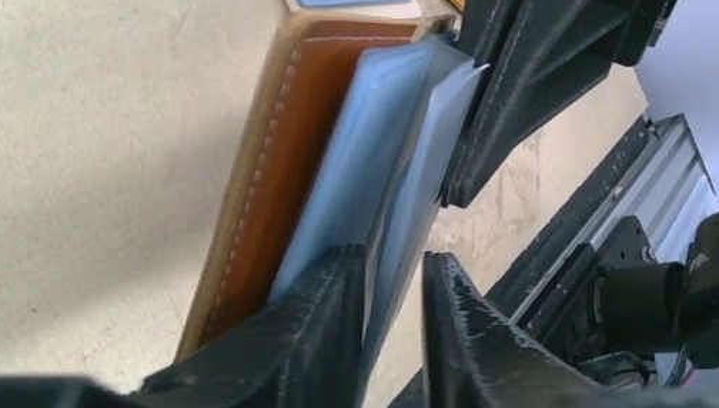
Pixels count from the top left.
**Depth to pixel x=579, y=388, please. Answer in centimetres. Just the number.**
7.1

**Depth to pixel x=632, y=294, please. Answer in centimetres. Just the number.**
41.0

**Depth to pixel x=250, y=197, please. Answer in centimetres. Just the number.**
9.8

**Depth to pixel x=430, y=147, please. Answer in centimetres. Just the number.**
13.6

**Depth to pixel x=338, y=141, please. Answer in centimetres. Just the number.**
10.6

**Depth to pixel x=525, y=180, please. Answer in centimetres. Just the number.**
44.0

